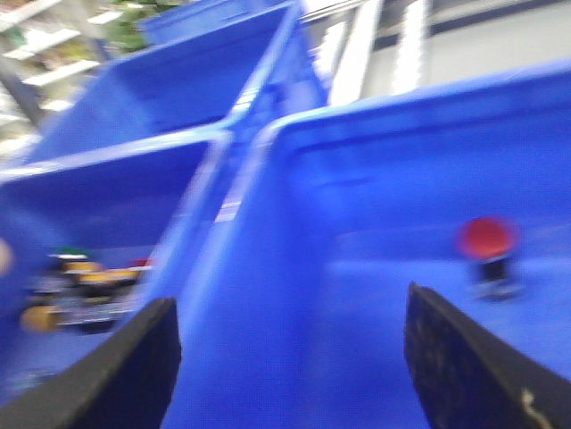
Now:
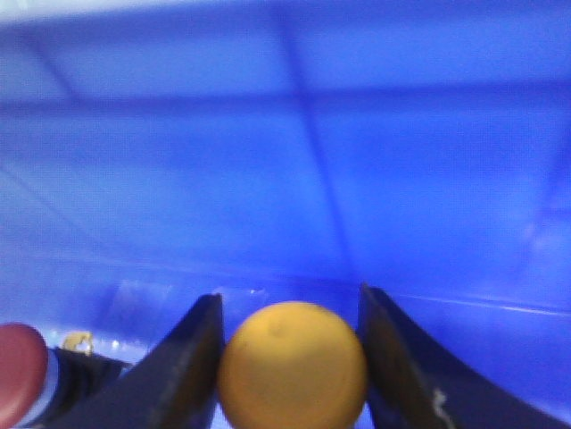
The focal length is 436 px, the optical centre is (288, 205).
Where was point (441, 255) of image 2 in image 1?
out of view
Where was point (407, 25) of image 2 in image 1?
out of view
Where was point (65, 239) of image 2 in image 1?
[432, 212]
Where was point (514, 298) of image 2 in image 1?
out of view
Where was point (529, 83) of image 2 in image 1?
out of view
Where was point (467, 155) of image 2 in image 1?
out of view
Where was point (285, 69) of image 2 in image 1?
out of view
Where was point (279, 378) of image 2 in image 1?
out of view
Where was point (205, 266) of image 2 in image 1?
[530, 212]
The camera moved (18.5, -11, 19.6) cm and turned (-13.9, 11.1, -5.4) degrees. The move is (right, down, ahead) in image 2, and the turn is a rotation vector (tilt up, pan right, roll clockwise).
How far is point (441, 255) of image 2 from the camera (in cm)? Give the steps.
Match in image 1: out of view, so can't triangulate
Depth by eye ≈ 16.8 cm
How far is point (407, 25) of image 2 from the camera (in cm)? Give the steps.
Match in image 1: out of view, so can't triangulate
Depth by eye ≈ 9.0 cm
